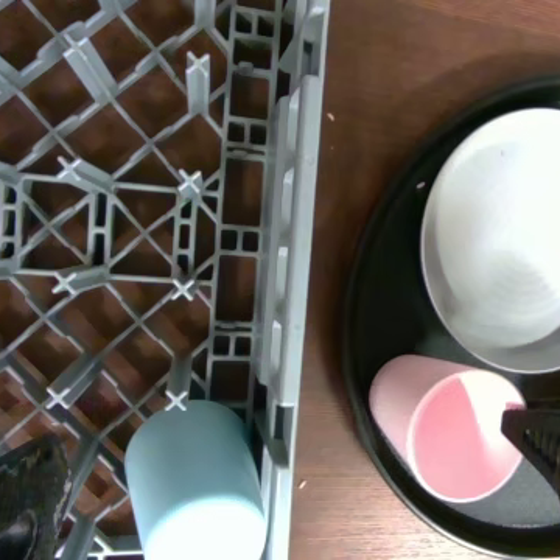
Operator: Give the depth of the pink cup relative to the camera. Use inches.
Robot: 11
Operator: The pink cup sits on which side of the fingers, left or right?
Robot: right
